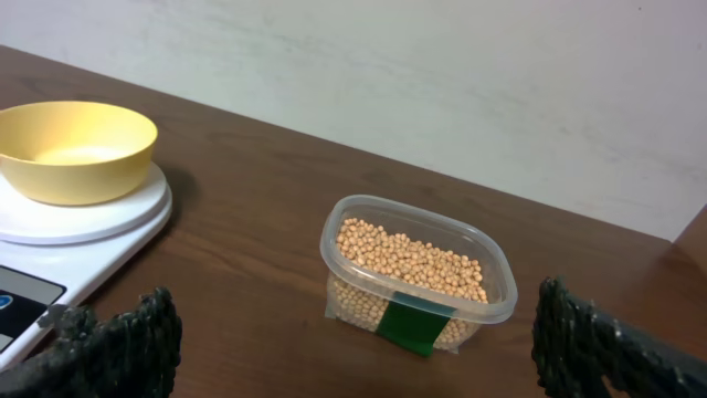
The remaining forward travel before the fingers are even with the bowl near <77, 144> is 10 inches.
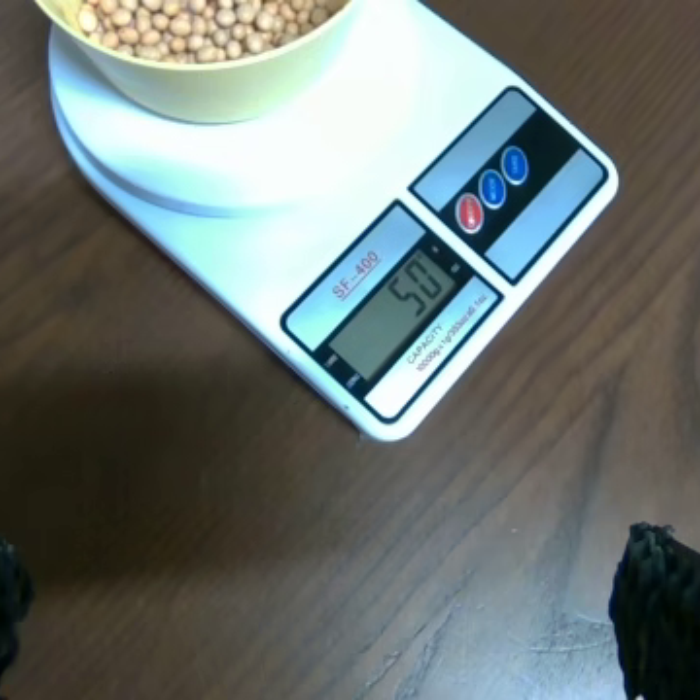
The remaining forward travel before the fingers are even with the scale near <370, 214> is 7 inches.
